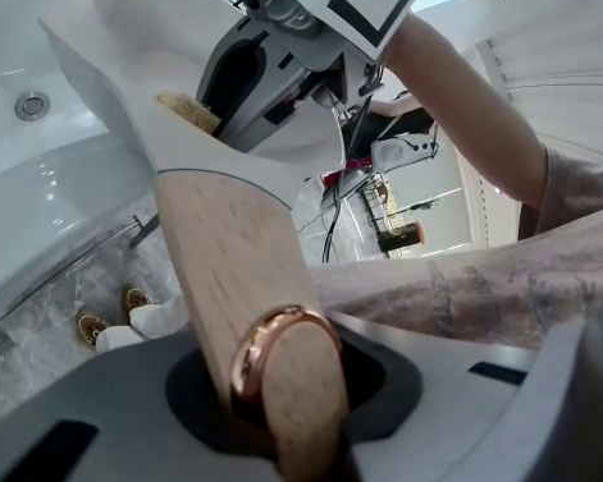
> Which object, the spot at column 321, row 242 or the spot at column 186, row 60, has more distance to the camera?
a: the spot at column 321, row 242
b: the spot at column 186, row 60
a
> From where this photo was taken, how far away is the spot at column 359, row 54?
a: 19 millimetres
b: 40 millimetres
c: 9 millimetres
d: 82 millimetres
d
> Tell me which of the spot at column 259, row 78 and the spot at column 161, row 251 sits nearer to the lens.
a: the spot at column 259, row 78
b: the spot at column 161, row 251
a
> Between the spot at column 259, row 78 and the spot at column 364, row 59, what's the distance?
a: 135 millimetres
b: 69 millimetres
b
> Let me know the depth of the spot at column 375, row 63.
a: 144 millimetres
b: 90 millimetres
b
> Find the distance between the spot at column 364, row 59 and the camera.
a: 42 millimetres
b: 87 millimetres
b
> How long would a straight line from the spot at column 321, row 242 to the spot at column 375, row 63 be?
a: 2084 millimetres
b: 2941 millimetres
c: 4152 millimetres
a
